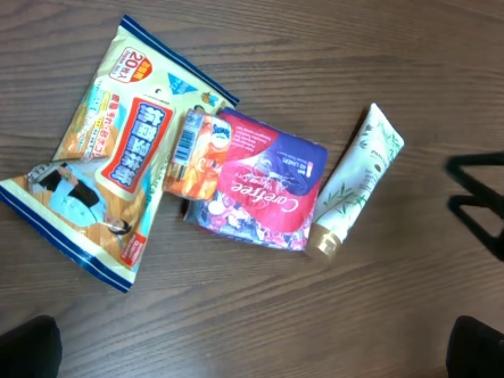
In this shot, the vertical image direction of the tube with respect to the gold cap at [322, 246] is up.
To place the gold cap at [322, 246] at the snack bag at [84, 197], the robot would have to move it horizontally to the left in the image.
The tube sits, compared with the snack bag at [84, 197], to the right in the photo.
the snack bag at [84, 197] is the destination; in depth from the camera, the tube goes closer
